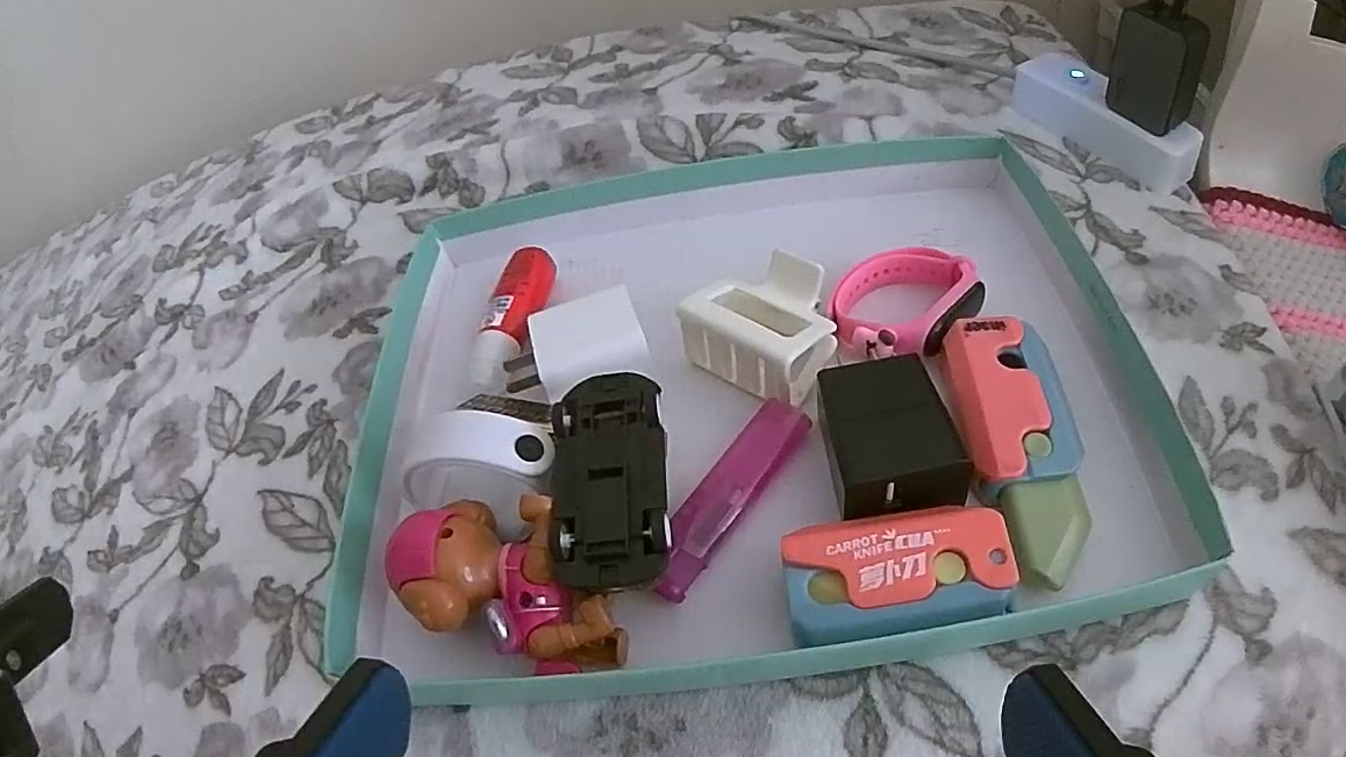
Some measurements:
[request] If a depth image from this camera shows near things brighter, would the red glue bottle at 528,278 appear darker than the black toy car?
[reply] yes
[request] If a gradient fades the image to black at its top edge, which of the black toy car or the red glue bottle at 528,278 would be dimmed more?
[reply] the red glue bottle
